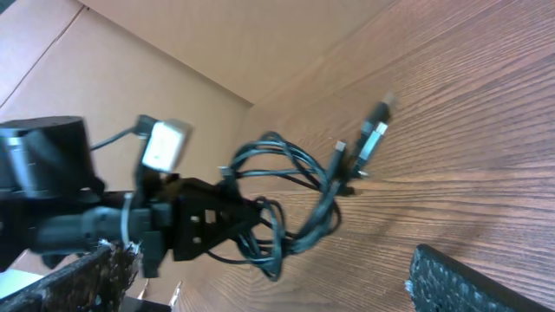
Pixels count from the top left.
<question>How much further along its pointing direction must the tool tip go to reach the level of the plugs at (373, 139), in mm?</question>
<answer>106 mm in the pointing direction.</answer>
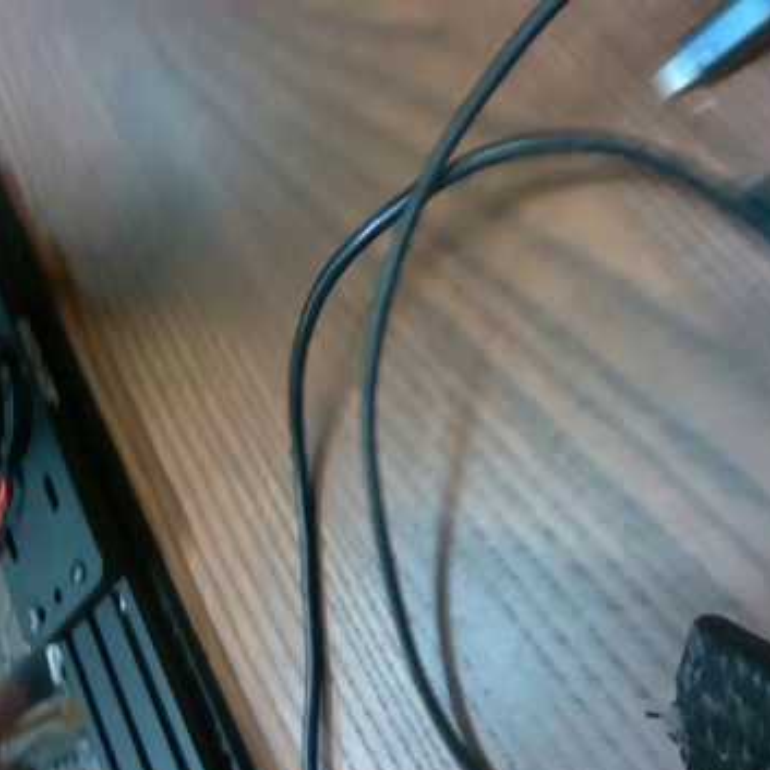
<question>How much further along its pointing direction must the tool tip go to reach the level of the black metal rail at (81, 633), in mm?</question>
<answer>140 mm in the pointing direction.</answer>
